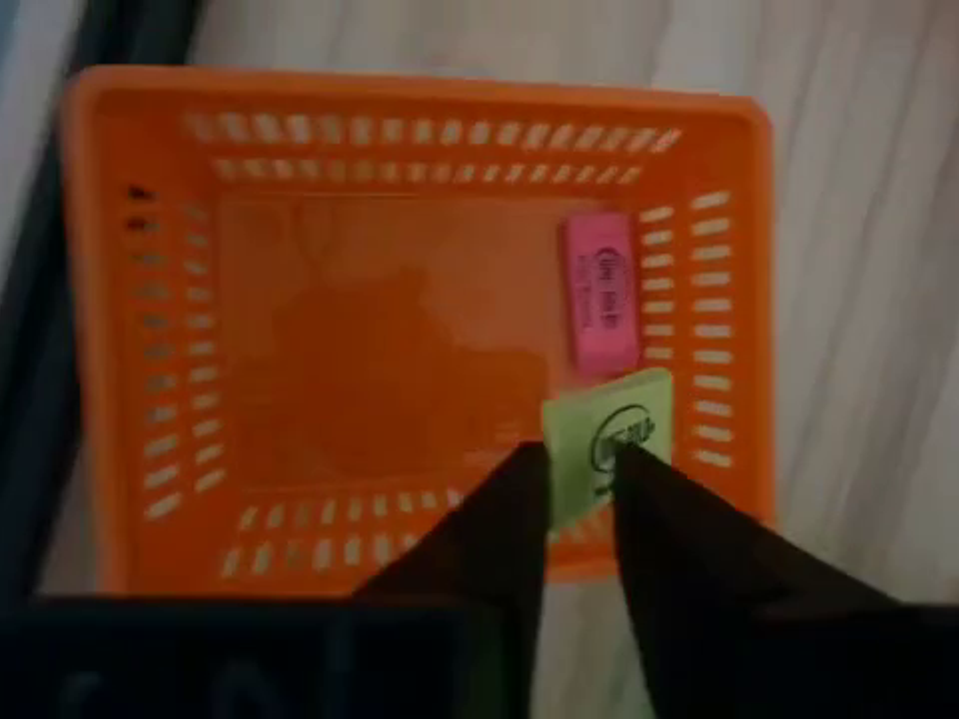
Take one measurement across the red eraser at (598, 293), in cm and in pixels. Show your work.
Actual size ≈ 2.0 cm
Edges: (571, 296), (634, 290)
Apparent size = √((634 - 571)² + (296 - 290)²) = 63 px
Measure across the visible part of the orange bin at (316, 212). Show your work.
Actual size ≈ 14.8 cm
Edges: (80, 331), (770, 331)
Apparent size = 770 - 80 = 690 px
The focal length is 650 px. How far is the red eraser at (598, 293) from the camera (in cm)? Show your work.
Depth = focal length · actual size / apparent size = 650 · 2.0 / 63 = 20.6 cm
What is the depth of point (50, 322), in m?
0.159
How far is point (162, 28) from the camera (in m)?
0.160
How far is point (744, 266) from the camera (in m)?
0.159
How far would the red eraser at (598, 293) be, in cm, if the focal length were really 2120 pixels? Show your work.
Depth = focal length · actual size / apparent size = 2120 · 2.0 / 63 = 67.3 cm
